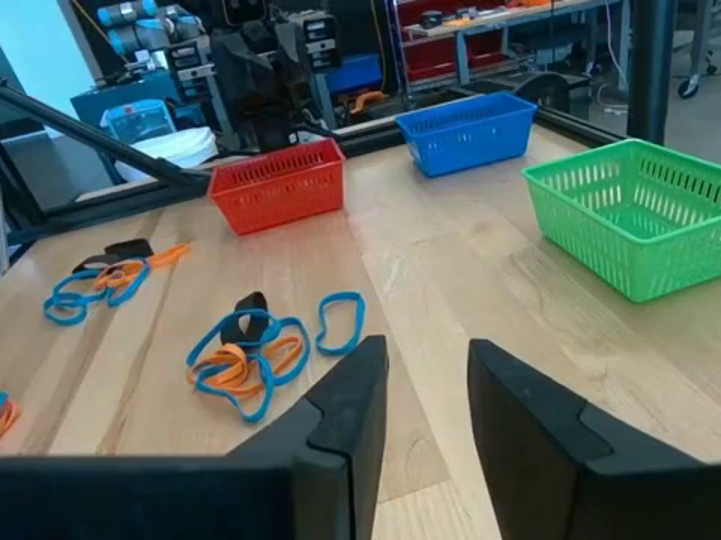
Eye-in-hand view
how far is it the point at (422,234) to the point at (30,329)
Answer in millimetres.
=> My estimate is 381 mm.
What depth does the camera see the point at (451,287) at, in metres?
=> About 0.380 m.
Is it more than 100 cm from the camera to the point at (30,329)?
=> No.
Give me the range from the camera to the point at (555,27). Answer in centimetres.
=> Depth: 369.5 cm.
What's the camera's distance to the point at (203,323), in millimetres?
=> The depth is 415 mm.
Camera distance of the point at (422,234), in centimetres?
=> I'd estimate 46.6 cm.
